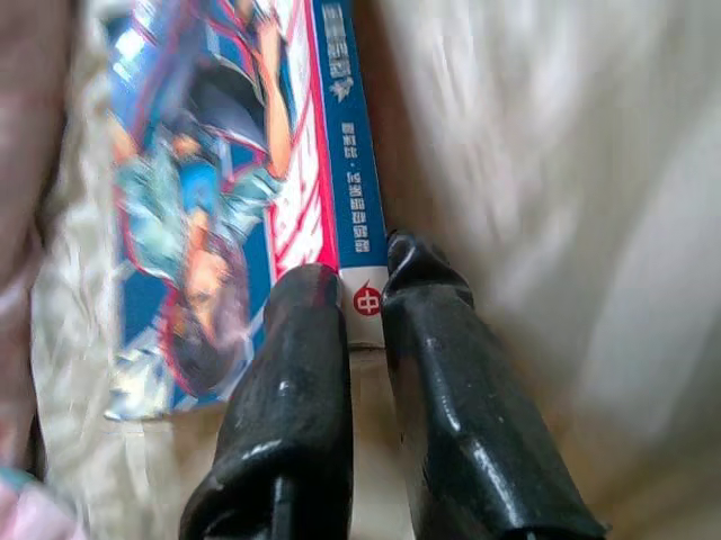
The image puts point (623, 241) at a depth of eighty-nine millimetres.
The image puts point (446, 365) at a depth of sixty-five millimetres.
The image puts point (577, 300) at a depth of ninety-three millimetres.
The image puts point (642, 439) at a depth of eighty-nine millimetres.
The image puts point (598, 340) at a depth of ninety-one millimetres.
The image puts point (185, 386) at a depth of one hundred seventy-one millimetres.
